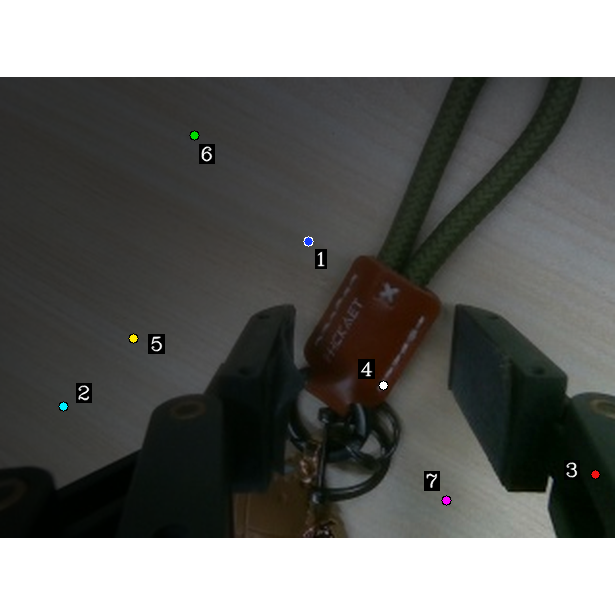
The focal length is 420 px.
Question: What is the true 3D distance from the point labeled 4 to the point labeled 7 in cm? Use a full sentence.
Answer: The point labeled 7 lies at a distance from the point labeled 4 of about 4.2 cm.

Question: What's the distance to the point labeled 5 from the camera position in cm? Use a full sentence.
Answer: From the viewpoint of this photo, the point labeled 5 is 13.8 cm away.

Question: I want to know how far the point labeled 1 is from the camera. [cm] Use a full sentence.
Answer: The image puts the point labeled 1 at a depth of 11.6 cm.

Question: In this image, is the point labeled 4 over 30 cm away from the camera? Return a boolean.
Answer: false

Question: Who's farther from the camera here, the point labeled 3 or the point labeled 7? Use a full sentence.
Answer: Between the point labeled 3 and the point labeled 7, the object deeper in the scene is the point labeled 7.

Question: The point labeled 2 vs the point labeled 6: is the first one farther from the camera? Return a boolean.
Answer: true

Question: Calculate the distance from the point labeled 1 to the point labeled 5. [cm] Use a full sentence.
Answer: Taking depth into account, the point labeled 1 and the point labeled 5 are 6.7 cm apart.

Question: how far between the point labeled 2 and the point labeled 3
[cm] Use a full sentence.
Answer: Taking depth into account, the point labeled 2 and the point labeled 3 are 15.8 cm apart.

